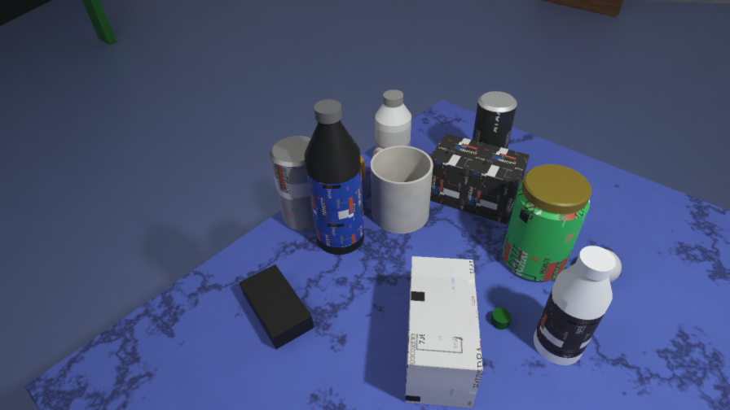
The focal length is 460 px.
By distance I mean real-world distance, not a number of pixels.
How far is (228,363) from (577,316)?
36.4 cm

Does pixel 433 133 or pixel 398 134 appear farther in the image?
pixel 433 133

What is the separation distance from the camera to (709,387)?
0.473 meters

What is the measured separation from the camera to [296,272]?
601mm

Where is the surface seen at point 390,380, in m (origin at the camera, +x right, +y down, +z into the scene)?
(0.027, 0.185, 0.490)

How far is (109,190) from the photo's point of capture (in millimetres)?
1837

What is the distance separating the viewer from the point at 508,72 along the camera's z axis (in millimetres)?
2449

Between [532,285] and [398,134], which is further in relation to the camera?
[398,134]

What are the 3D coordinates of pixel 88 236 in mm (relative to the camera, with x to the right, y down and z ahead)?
(-985, 112, 1653)

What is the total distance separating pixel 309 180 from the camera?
1.822 ft

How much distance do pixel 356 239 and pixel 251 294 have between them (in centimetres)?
15.2

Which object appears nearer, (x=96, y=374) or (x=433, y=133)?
(x=96, y=374)

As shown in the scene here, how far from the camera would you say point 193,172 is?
190.8 cm

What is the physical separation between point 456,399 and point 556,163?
45.1cm

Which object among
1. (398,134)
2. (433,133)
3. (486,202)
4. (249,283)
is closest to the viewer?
(249,283)

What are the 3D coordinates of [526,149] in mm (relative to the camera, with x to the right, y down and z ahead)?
(272, -94, 781)

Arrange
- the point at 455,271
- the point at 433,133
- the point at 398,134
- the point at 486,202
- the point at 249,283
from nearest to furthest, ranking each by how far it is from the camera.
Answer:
the point at 455,271
the point at 249,283
the point at 486,202
the point at 398,134
the point at 433,133

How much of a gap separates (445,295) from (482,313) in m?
0.100

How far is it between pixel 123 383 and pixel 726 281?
2.339ft

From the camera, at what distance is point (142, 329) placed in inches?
21.47

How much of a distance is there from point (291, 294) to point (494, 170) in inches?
12.17

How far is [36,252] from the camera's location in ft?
5.258

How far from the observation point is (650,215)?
65.8cm
